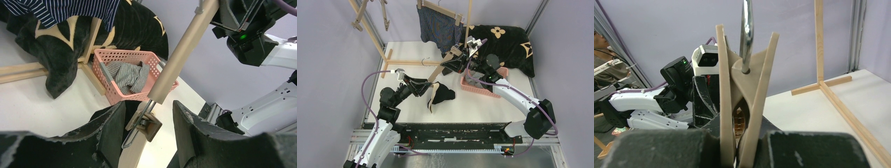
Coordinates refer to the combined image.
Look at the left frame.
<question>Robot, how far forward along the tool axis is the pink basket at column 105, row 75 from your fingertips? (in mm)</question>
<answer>about 229 millimeters</answer>
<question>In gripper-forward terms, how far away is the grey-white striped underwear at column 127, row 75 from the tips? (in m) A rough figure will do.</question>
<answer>about 0.30 meters</answer>
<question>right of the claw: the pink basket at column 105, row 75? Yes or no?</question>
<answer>no</answer>
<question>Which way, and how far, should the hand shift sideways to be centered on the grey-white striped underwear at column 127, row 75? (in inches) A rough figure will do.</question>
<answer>left by 3 inches</answer>
